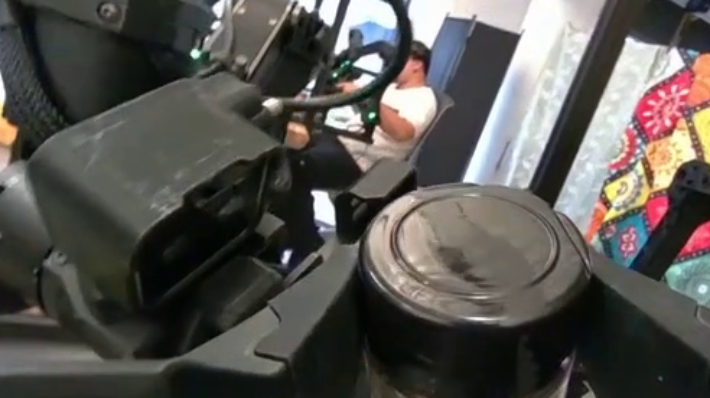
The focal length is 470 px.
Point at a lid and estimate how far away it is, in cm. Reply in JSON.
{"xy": [472, 268], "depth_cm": 8.8}
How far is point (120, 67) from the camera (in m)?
0.17
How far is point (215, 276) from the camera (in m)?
0.16
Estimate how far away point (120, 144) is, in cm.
12.4
